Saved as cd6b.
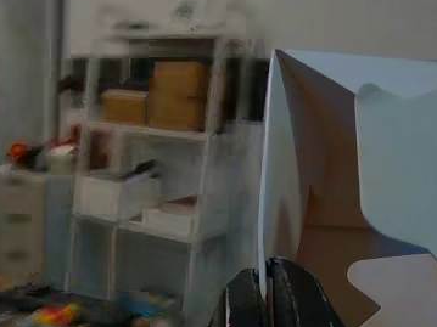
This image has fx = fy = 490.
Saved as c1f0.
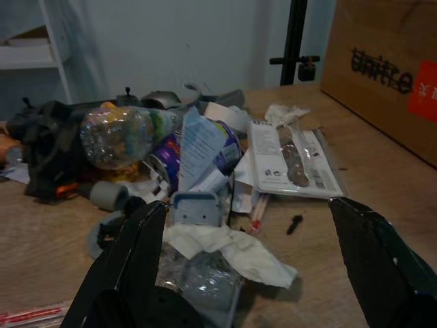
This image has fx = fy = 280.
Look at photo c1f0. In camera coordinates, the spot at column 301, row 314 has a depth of 8.2 inches.
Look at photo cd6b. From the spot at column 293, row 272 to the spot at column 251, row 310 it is 0.4 inches.
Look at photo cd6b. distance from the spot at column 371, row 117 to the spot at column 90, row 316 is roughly 31.1 inches
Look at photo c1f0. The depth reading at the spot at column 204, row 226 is 9.3 inches.
